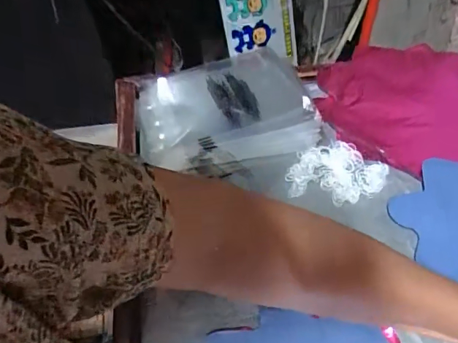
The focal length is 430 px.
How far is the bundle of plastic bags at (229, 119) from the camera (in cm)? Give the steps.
Edge pixels: (140, 154), (314, 106)
Actual span ≈ 22.0 cm
Apparent span = √((314 − 140)² + (154 − 106)²) = 180 px
Distance = focal length × actual span ÷ apparent span = 430 × 22.0 ÷ 180 = 52.6 cm
